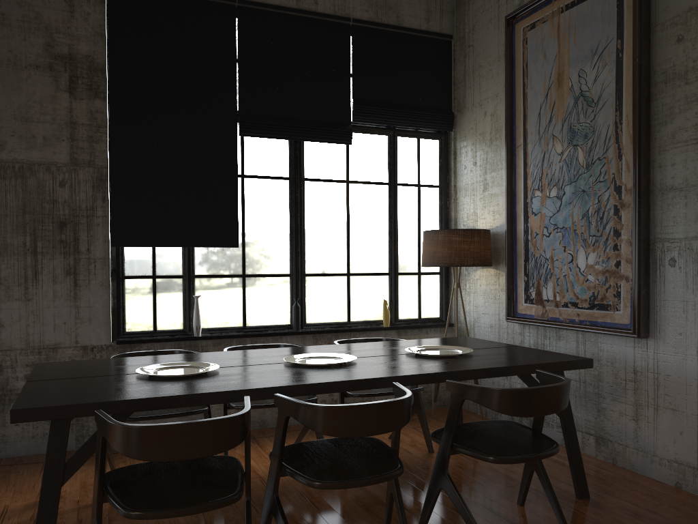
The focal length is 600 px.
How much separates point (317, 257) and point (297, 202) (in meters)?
0.64

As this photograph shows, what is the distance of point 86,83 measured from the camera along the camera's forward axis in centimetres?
559

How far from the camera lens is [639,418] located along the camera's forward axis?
191 inches

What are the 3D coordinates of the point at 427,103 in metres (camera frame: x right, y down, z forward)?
(0.91, -2.07, 7.04)

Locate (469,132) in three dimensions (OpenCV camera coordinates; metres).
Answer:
(1.38, -1.71, 6.93)

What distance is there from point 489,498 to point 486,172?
3618 mm

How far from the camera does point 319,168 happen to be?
6.62m

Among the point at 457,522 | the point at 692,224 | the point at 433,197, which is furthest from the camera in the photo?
the point at 433,197

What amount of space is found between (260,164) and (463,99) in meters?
2.52

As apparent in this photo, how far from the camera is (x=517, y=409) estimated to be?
3.39 meters

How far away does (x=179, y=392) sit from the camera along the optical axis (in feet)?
10.8

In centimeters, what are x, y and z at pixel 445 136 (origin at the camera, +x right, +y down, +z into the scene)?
(115, -172, 720)

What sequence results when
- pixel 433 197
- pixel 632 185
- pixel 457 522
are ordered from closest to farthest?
pixel 457 522 → pixel 632 185 → pixel 433 197

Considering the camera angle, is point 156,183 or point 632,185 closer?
point 632,185

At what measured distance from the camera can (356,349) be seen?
4952mm

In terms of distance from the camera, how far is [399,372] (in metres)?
3.87

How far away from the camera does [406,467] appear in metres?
5.06

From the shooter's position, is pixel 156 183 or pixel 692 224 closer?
pixel 692 224

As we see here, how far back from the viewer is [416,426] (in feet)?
20.9

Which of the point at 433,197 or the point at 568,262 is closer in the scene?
the point at 568,262

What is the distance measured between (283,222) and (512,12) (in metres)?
3.13

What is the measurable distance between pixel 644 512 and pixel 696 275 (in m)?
1.71

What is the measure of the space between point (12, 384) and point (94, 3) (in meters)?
3.56
